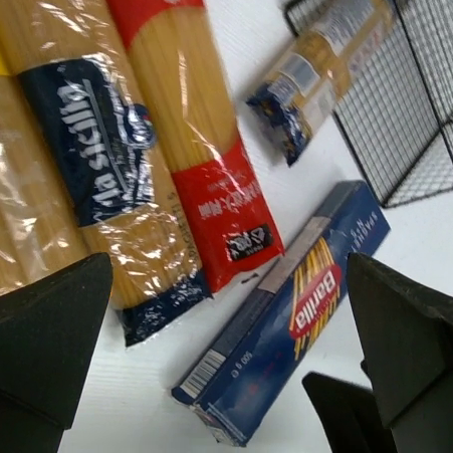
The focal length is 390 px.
Q: Standing equally far from each, which of the dark blue spaghetti box located at (237, 378) or the red logo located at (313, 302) would call for the longer focal length to fill the shot? Format: JSON
A: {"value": "the red logo"}
Q: Which of the red logo or the dark blue spaghetti box located at (237, 378) would throw a shadow covering more area if both stood equally far from a single light? Format: JSON
A: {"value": "the dark blue spaghetti box"}
